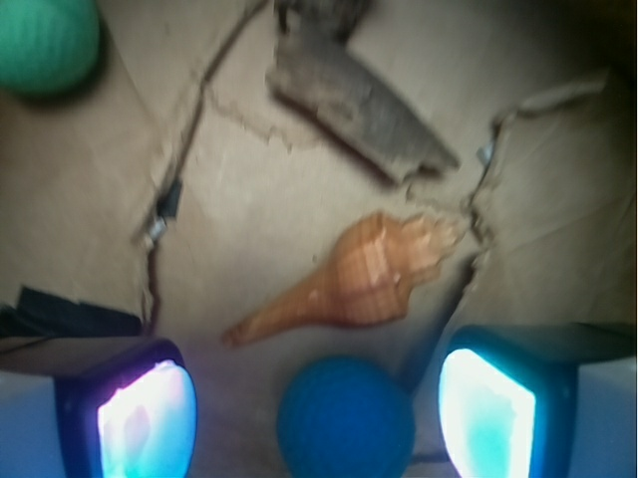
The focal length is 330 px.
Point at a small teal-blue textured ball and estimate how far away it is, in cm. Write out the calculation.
Pixel: (345, 418)
Edges: (278, 416), (413, 416)
Span in pixels = 413 - 278 = 135 px
Physical span ~ 3.9 cm
Distance from the camera = focal length * physical span / span in pixels = 330 * 3.9 / 135 = 9.5 cm
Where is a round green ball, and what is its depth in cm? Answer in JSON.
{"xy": [45, 41], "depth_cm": 8.2}
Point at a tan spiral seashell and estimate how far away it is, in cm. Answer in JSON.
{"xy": [363, 275], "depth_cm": 9.0}
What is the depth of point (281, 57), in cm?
10.0
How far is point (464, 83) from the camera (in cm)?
11.0
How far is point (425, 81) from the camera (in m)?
0.110
